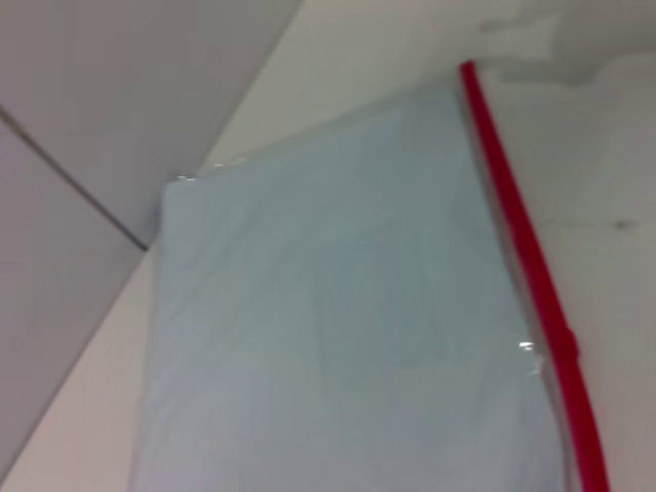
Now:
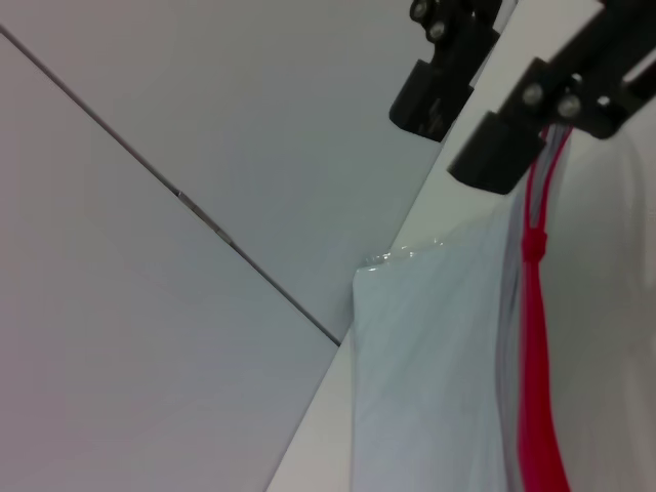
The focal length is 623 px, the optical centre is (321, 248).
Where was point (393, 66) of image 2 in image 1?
out of view
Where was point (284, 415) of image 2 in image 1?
[81, 320]
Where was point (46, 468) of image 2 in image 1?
out of view
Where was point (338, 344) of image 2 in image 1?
[144, 250]
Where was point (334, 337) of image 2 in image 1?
[140, 241]
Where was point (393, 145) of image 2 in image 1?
[211, 50]
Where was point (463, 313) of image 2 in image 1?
[266, 225]
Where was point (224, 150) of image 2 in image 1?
[14, 33]
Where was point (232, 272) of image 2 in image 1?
[21, 170]
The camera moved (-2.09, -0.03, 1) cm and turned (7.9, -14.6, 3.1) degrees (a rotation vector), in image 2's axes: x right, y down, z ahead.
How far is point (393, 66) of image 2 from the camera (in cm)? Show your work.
In image 1: out of view, so can't triangulate
Estimated depth ≈ 49.6 cm
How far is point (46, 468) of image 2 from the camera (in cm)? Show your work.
In image 1: out of view, so can't triangulate
Estimated depth ≈ 32.1 cm
